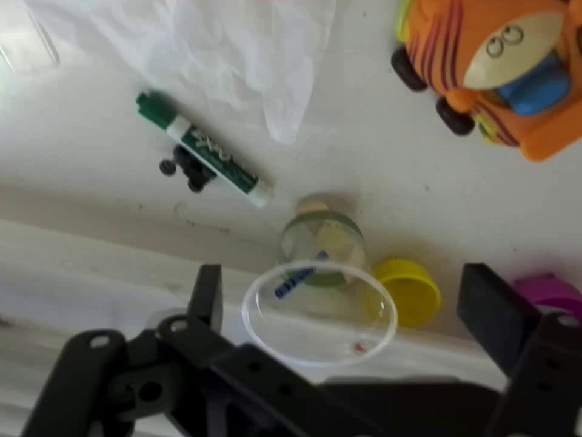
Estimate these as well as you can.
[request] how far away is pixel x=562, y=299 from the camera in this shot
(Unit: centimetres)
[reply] Maybe 36 cm.
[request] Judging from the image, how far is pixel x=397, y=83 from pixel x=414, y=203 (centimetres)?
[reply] Just about 10 cm.
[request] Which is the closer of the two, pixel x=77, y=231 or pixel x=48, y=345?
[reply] Pixel x=77, y=231 is closer to the camera.
